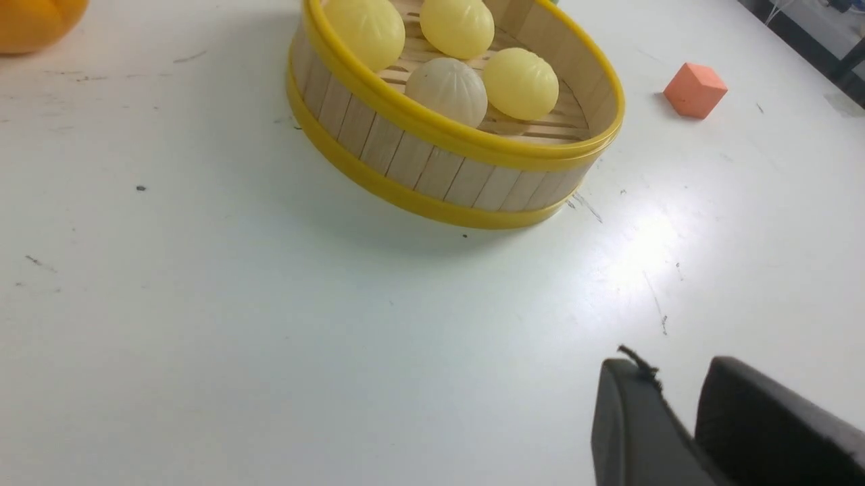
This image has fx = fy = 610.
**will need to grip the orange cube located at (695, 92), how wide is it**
~2in.

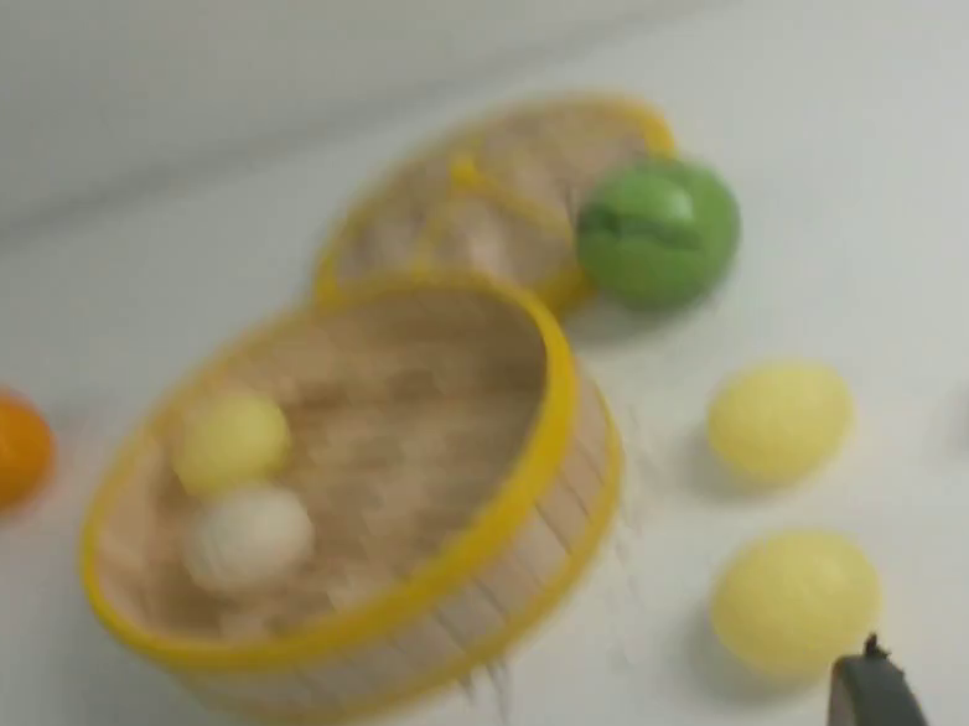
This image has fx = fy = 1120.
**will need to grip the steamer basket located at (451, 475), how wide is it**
~8in.

